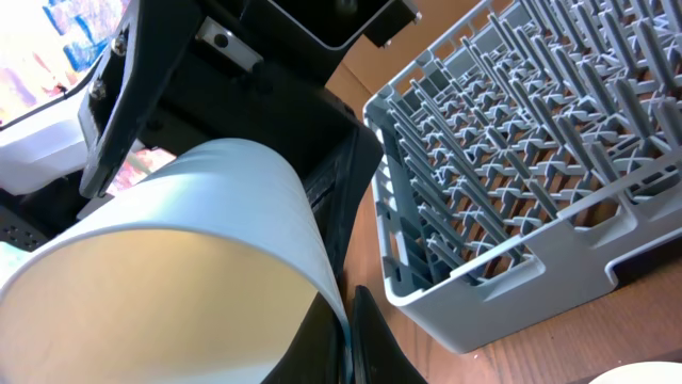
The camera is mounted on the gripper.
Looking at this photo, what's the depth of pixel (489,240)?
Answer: 38.6cm, roughly.
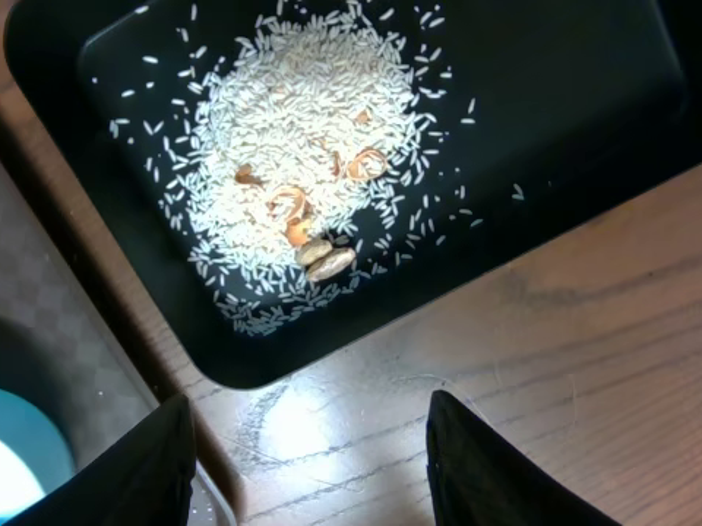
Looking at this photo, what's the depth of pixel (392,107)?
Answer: 22.5cm, roughly.
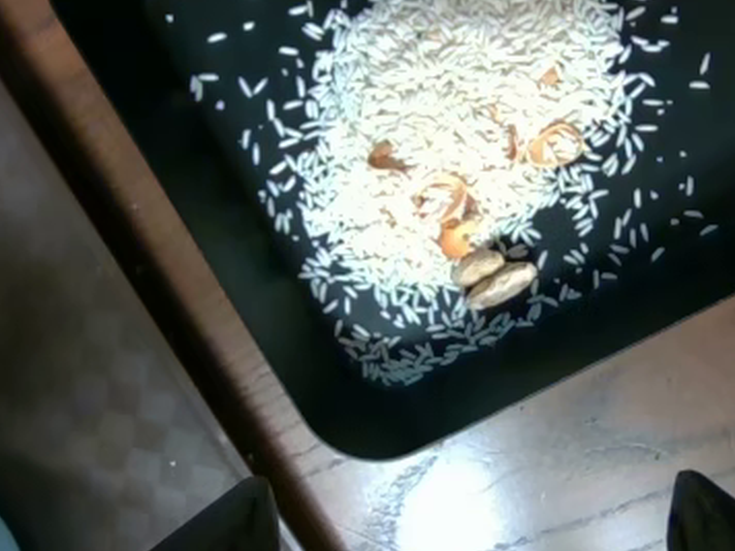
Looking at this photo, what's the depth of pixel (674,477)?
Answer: 24.3cm, roughly.
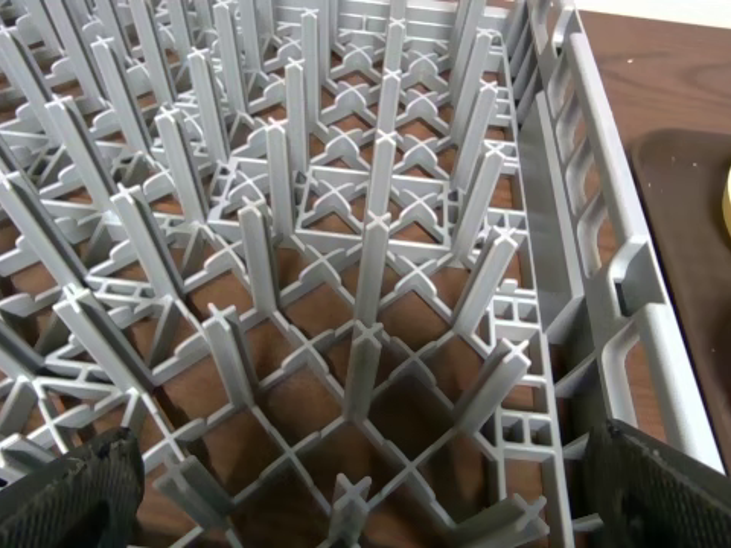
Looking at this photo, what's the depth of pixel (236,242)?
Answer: 29.7cm, roughly.
